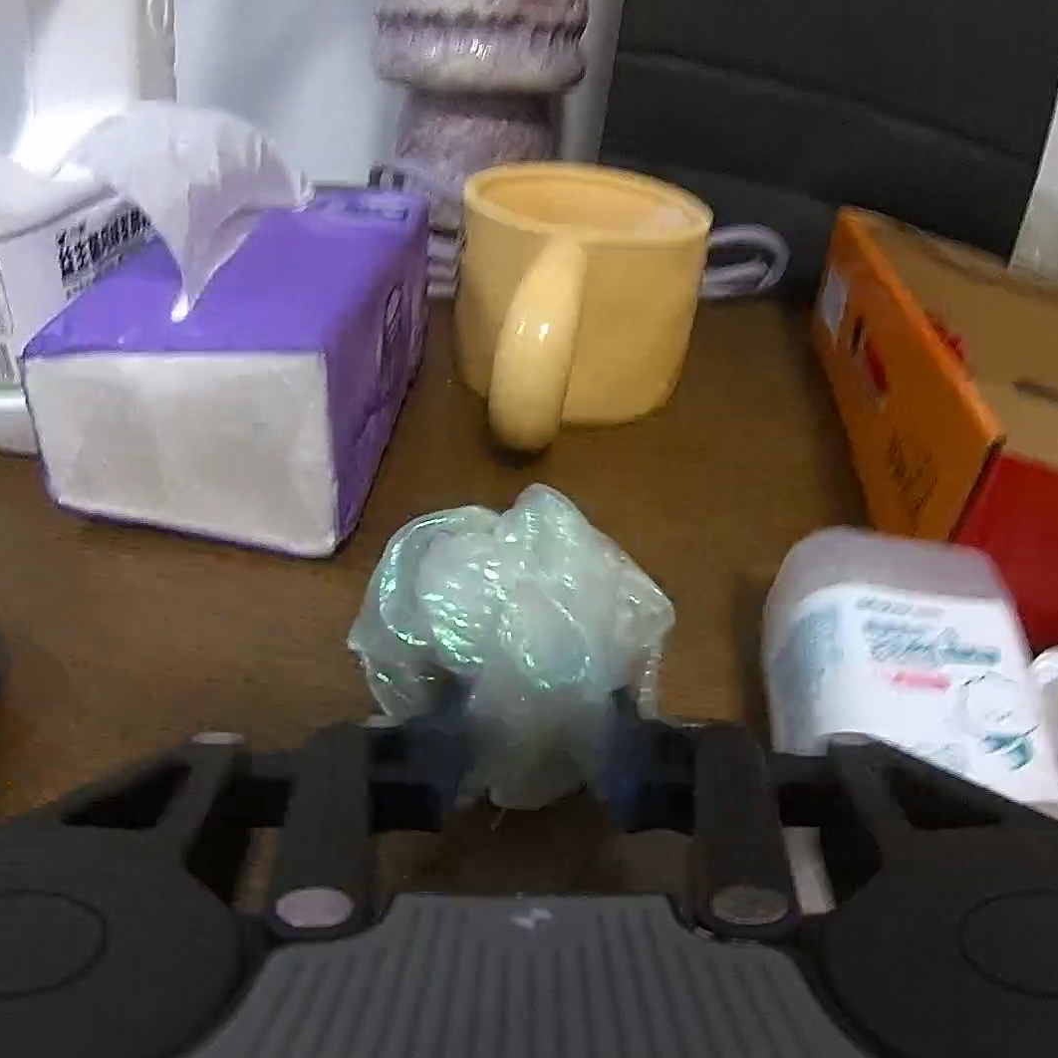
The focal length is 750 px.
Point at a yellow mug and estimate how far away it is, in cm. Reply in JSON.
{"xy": [580, 260], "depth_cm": 23.0}
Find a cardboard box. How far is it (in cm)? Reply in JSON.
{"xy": [1012, 377], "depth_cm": 33.7}
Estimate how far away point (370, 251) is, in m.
0.215
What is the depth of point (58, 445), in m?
0.188
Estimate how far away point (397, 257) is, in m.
0.226
